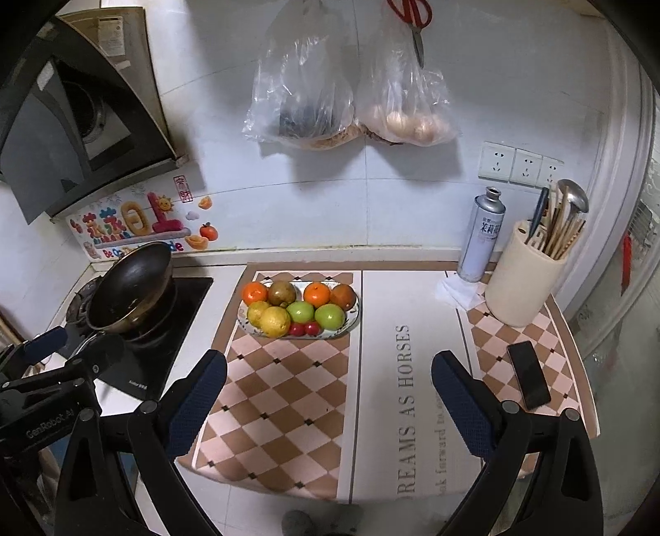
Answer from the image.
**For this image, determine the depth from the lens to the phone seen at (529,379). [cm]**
37.5

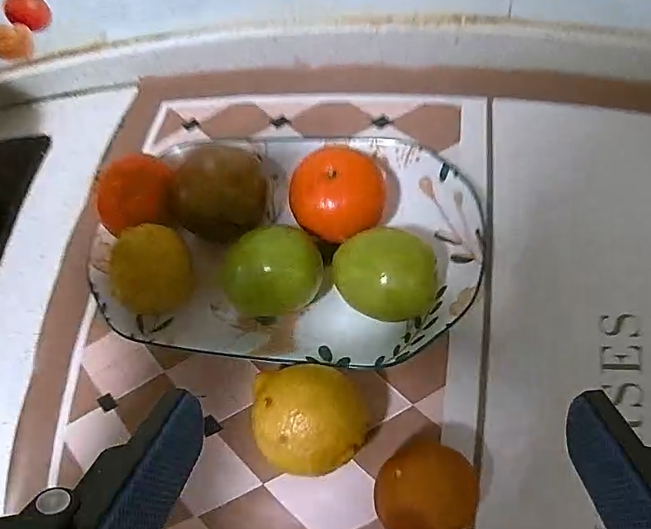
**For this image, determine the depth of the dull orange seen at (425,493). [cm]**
22.4

